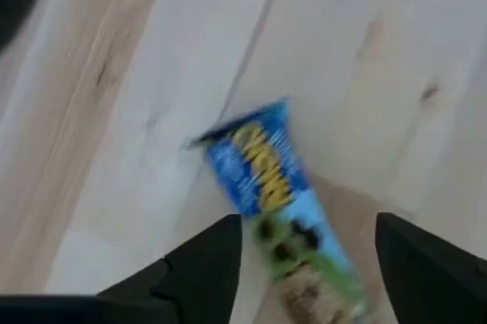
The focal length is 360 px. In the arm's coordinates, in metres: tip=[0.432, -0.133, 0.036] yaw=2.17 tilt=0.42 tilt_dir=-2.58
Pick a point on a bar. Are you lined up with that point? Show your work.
Bar: at (275, 205)
Where the gripper would land: (304, 225)
Offset right in the picture ≈ -0.011 m
Offset up in the picture ≈ 0.007 m
Picture right, in the arm's axes = (cos(yaw), sin(yaw)) = (cos(2.17), sin(2.17)) = (-0.564, 0.826)
Picture up, in the arm's axes = (-sin(yaw), cos(yaw)) = (-0.826, -0.564)
Move = offset right × picture right + offset up × picture up = -0.011 × (-0.564, 0.826) + 0.007 × (-0.826, -0.564) = (0.000, -0.013) m
New position = tip + move = (0.432, -0.133) + (0.000, -0.013) = (0.432, -0.146) m
Length of the move = √(0.000² + (-0.013)²) = 0.013 m
Lined up (within 0.02 m)? 0.013 < 0.02, so yes
